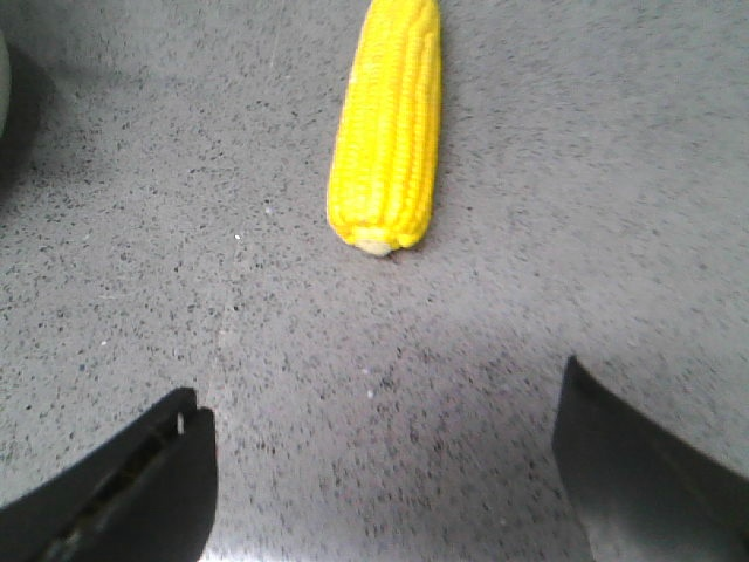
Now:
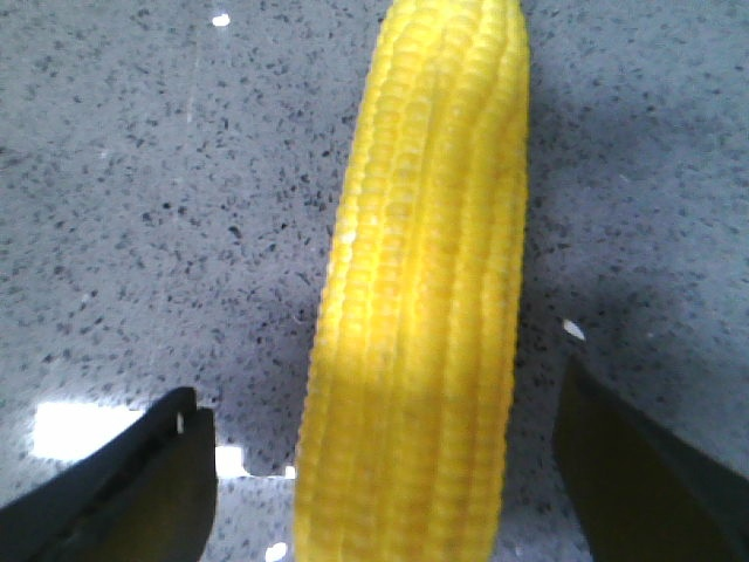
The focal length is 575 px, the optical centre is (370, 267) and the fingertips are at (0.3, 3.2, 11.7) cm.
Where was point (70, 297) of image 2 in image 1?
[206, 143]
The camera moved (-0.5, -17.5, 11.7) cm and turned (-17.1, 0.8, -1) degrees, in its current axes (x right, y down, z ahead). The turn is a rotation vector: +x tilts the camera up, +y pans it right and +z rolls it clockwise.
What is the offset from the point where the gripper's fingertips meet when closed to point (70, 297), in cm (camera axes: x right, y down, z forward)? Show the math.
In image 1: (206, 143)
Lens distortion: small
Corrected for the turn = (206, 143) rotated by (17.1, -0.8, 1) degrees = (181, -60)
Disparity in y = -60 - 297 = -357 px
Pixels from centre = -60 - 267 = -327 px
Depth = (focal length * move down - pixels from centre * move ahead) / disparity = (575 * (-17.5) - (-327) * 11.7) / (-357) = (-10062.5 - (-3825.9)) / (-357) = -6236.6 / (-357) = 17.5 cm
Right of the camera = (x - centre x) * depth / focal length = (70 - 370) * 17.5 / 575 = -9.1 cm
Down from the camera = (y - centre y) * depth / focal length = (297 - 267) * 17.5 / 575 = 0.9 cm
Offset = (right, down, depth) - fingertips = (-9.1, 0.9, 17.5) - (0.3, 3.2, 11.7) = (-9.4, -2.3, 5.8) cm
Between the fingers? no
